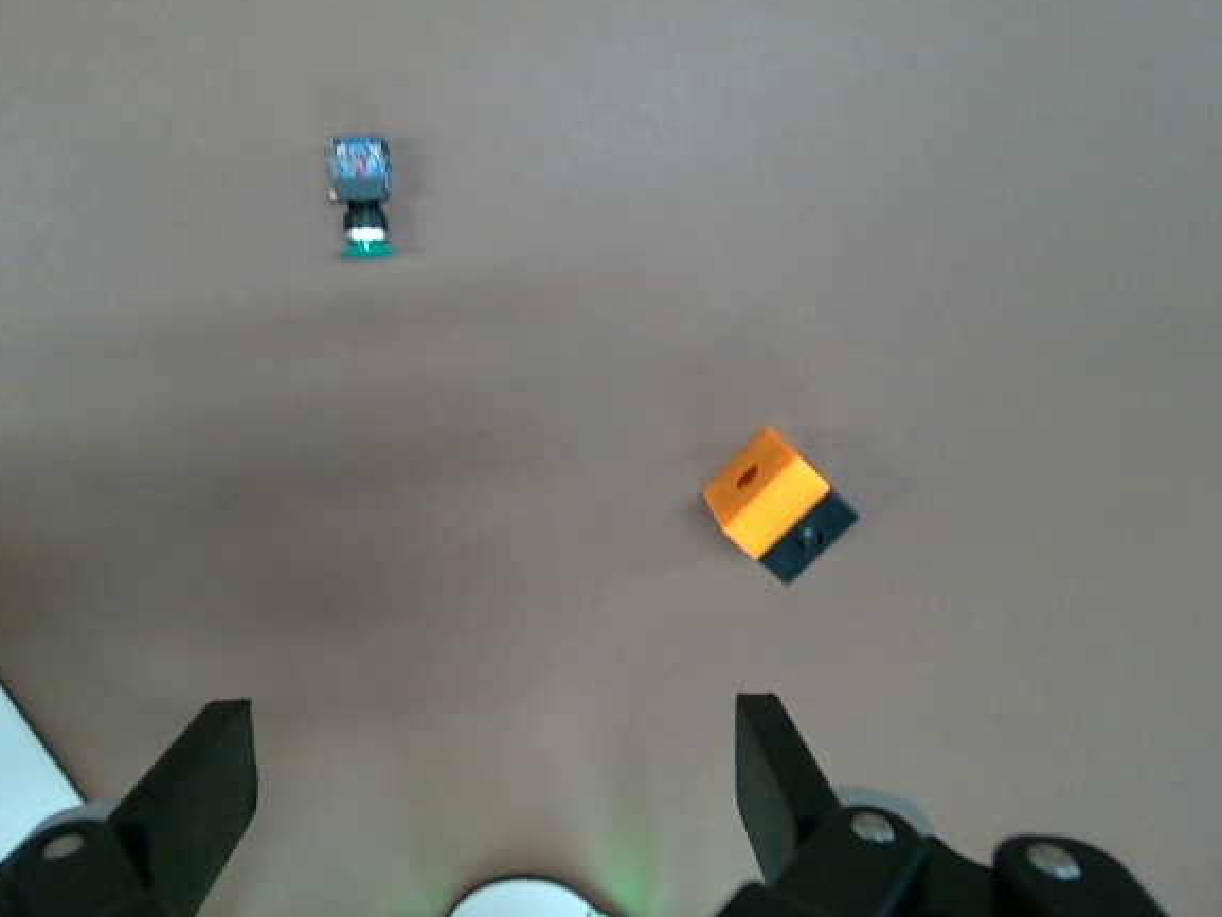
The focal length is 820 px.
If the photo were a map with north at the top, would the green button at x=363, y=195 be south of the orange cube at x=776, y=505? no
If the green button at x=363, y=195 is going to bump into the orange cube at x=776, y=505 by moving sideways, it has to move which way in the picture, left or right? right
